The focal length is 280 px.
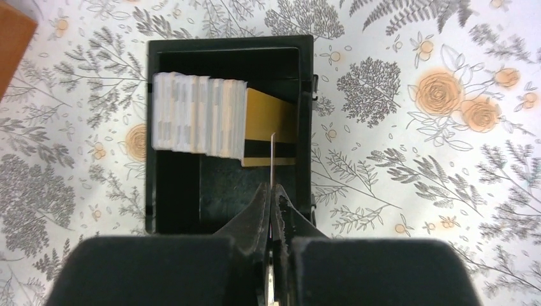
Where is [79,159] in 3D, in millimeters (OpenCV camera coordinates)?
(-208, 4, 294)

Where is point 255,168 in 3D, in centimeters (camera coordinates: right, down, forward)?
(-1.7, 1.2, 26.7)

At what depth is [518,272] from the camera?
0.242 m

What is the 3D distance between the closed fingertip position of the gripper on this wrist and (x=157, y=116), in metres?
0.103

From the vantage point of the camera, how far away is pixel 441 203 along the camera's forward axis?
0.249 metres

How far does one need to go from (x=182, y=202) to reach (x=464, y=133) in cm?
25.8

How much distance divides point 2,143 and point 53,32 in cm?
13.6

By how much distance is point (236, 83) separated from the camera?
0.613 ft

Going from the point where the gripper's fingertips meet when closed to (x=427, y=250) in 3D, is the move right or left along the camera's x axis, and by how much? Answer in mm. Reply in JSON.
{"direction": "right", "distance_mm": 19}

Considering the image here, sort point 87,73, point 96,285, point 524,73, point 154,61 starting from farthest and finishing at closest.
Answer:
point 87,73 → point 524,73 → point 154,61 → point 96,285

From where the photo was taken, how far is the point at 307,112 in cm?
18.5

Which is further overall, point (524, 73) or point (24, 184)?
point (24, 184)

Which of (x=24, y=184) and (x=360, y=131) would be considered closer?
(x=360, y=131)

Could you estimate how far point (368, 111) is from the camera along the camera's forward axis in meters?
0.255

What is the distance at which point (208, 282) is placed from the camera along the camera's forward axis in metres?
0.031

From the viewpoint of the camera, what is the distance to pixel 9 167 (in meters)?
0.305

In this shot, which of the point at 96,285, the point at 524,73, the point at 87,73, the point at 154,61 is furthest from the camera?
the point at 87,73

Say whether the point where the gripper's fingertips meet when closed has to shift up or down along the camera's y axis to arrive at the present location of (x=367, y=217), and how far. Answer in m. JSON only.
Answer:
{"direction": "down", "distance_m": 0.039}

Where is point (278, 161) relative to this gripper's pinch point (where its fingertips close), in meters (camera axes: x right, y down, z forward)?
(0.005, -0.014, 0.077)

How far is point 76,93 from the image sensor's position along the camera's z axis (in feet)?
0.959

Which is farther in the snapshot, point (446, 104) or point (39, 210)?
point (39, 210)

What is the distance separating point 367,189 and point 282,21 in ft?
0.584

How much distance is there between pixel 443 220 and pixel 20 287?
0.450 metres

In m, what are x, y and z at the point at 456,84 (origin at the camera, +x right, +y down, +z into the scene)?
(0.165, -0.064, 0.245)

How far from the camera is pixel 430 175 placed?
25.0 cm

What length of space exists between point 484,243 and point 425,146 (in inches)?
4.00

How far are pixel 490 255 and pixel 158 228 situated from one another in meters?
0.285
